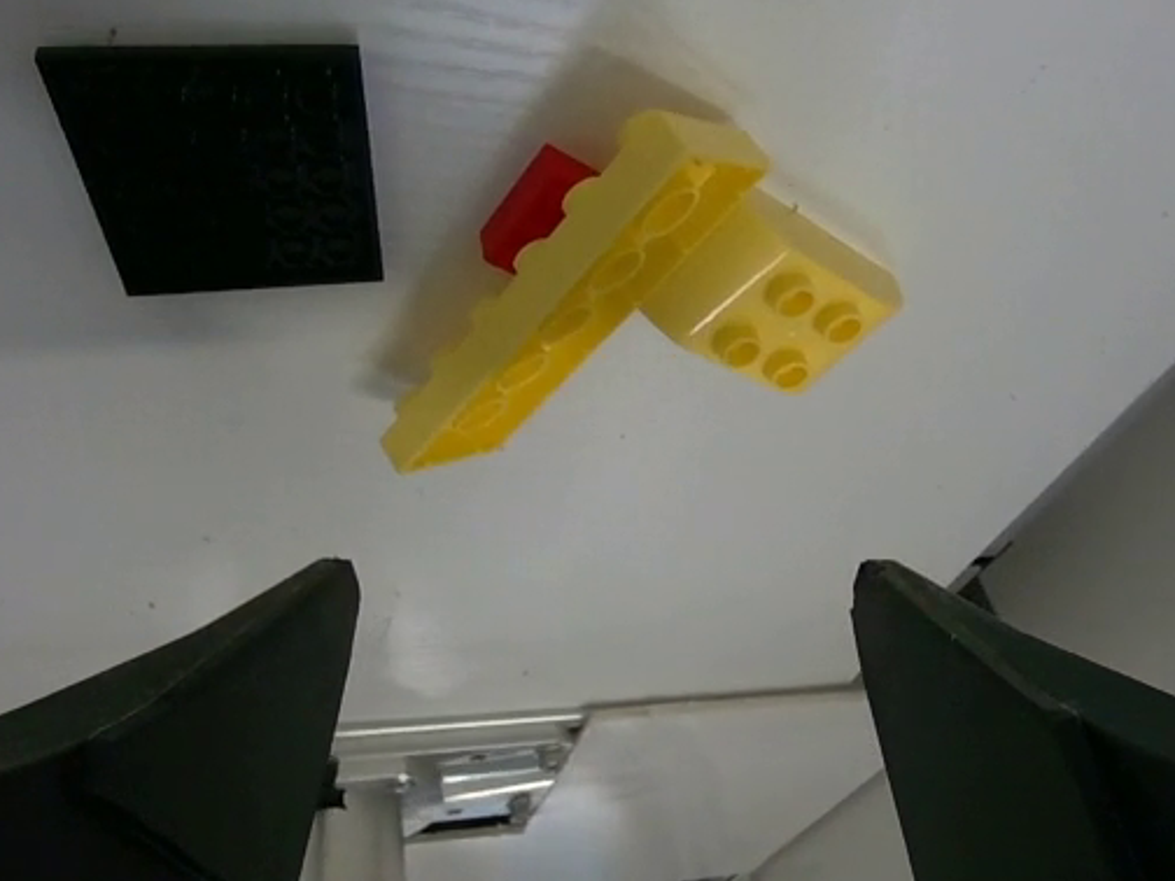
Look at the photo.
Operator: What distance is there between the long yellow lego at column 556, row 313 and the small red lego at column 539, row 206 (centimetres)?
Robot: 2.0 centimetres
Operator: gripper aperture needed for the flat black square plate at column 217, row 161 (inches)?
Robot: 1.9 inches
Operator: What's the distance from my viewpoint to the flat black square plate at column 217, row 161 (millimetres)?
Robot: 156 millimetres
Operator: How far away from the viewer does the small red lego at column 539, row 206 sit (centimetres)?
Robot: 17.1 centimetres
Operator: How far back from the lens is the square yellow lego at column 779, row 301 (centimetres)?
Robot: 18.5 centimetres
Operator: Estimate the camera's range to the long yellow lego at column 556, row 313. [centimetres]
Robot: 17.2 centimetres
